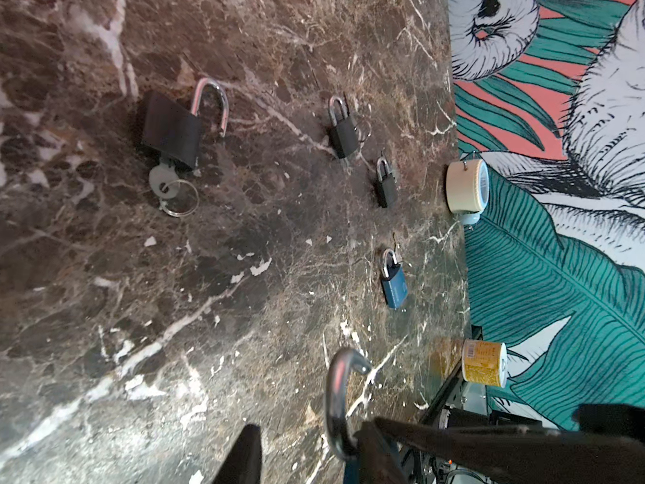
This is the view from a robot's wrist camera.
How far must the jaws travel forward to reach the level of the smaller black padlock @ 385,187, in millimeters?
294 millimeters.
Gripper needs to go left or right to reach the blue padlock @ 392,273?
Right.
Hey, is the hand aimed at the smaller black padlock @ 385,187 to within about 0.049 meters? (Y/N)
N.
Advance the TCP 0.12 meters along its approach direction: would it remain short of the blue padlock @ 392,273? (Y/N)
Y.
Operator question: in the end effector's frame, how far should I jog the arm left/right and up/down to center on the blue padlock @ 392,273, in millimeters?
106 millimeters to the right, 98 millimeters down.
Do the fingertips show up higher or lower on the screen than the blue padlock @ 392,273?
Lower.
